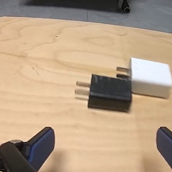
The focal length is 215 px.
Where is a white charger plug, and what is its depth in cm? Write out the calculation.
Location: (151, 77)
Opposite edges: (141, 95), (148, 60)
Size in the image = sqrt((148 - 141)^2 + (95 - 60)^2) = 36 px
Real size: about 4.2 cm
Depth = focal length * real size / size in the image = 215 * 4.2 / 36 = 25.1 cm
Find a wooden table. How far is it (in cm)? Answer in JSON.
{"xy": [21, 72], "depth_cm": 24.2}
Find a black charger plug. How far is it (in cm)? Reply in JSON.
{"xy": [110, 95], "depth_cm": 21.3}
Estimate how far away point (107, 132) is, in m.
0.20
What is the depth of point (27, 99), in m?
0.22
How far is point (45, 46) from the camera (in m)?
0.28
